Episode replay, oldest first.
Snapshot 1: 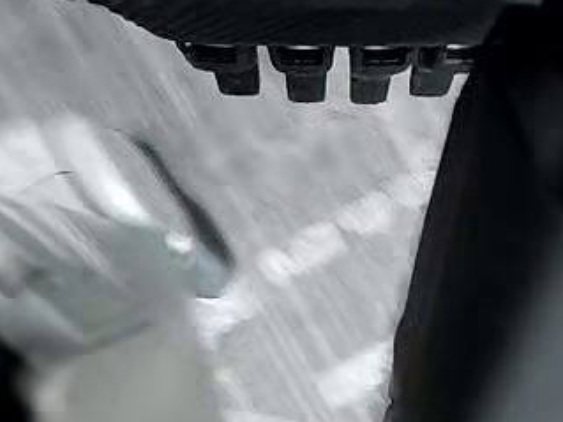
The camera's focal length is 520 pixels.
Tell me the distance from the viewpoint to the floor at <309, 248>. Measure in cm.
59.1 centimetres
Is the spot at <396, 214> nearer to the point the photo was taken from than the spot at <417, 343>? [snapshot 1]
no
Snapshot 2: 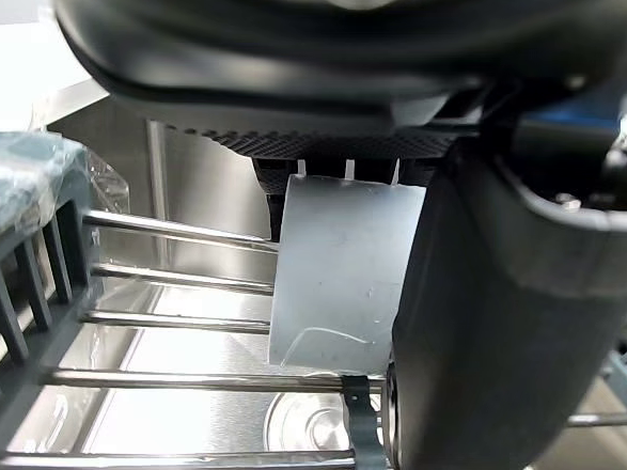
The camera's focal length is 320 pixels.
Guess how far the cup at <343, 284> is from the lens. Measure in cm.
8.9 centimetres
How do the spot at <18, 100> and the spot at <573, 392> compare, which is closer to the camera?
the spot at <573, 392>
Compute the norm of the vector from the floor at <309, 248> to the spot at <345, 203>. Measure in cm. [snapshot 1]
6.3 centimetres
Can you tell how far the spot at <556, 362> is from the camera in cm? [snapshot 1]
5.1 centimetres
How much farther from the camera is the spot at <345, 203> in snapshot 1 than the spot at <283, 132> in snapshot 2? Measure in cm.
52.3 centimetres
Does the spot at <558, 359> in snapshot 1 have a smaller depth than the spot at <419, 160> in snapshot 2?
yes
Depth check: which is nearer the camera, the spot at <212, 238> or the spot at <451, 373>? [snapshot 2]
the spot at <451, 373>
